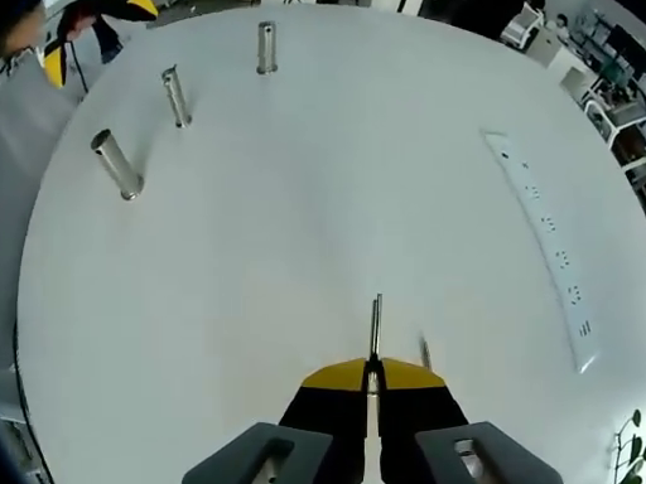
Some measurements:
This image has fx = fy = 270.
[request] How far into the scene is the surface at column 242, row 248, counting from the camera?
[reply] 178 mm.
[request] Give me the depth of the surface at column 487, row 231.
[reply] 202 mm.
[request] The surface at column 530, row 183 or the surface at column 559, row 330: which one is farther away from the camera?
[reply] The surface at column 530, row 183.
[request] From where the camera sits, does the surface at column 283, row 228 lie nearer than the surface at column 533, row 189? Reply YES or NO.
[reply] YES.
[request] Where along the depth axis is the surface at column 481, row 199, counting from the camera?
[reply] 215 mm.
